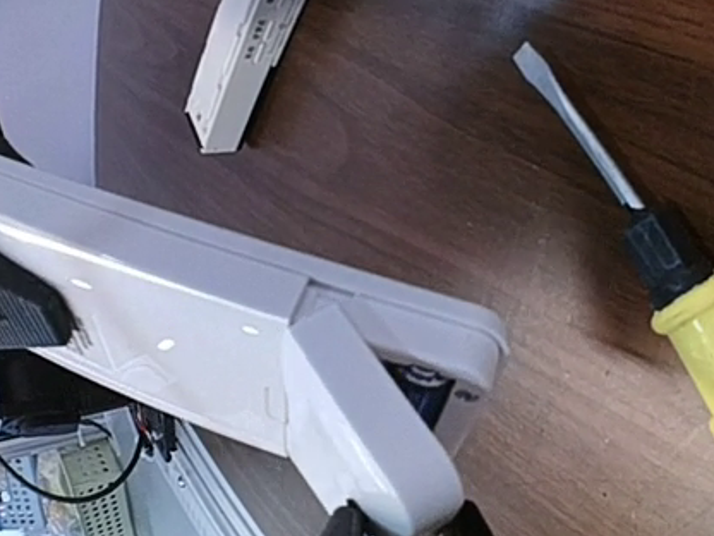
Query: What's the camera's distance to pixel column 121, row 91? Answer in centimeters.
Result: About 44.9 cm from the camera.
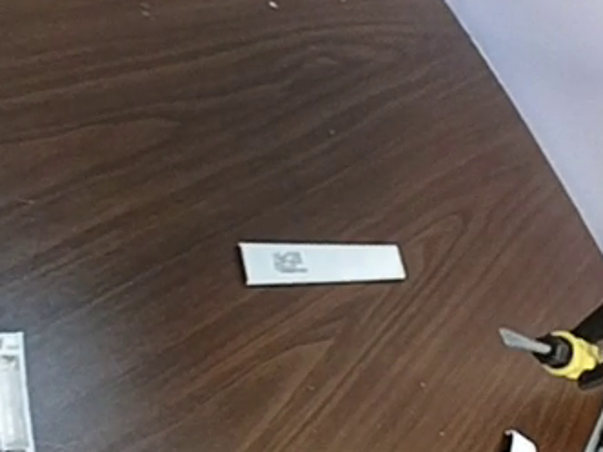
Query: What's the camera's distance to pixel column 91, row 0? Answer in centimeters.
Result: About 41.5 cm from the camera.
